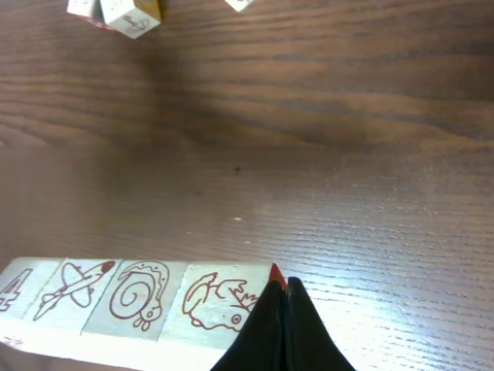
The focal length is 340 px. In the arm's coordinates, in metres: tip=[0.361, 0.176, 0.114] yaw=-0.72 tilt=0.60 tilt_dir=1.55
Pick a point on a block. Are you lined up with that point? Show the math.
Block: pixel (132, 17)
Spot straight below the gripper: (355, 245)
Error right in the image: about -0.160 m
Error up in the image: about 0.161 m
Image right, in the arm's axes = (cos(yaw), sin(yaw)) = (cos(-0.72), sin(-0.72)) = (0.752, -0.659)
Image up, in the arm's axes = (-sin(yaw), cos(yaw)) = (0.659, 0.752)
Move = error right * image right + error up * image up = -0.160 * (0.752, -0.659) + 0.161 * (0.659, 0.752) = (-0.014, 0.227) m
New position = tip + move = (0.361, 0.176) + (-0.014, 0.227) = (0.347, 0.403) m
Distance to move = sqrt((-0.014)^2 + 0.227^2) = 0.227 m
Lined up (within 0.02 m)? 0.227 >= 0.02, so no
